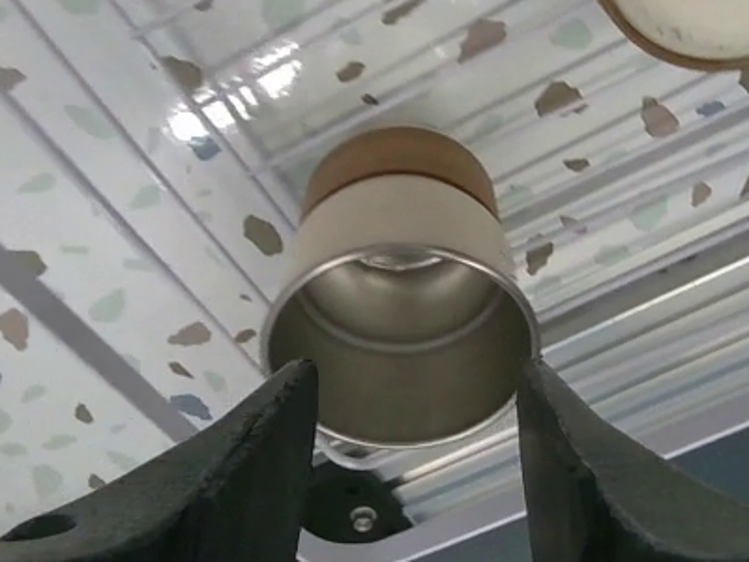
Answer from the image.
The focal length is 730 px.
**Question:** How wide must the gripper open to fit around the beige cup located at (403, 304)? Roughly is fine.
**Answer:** 8 cm, roughly.

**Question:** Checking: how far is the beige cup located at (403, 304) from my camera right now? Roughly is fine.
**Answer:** About 27 cm from the camera.

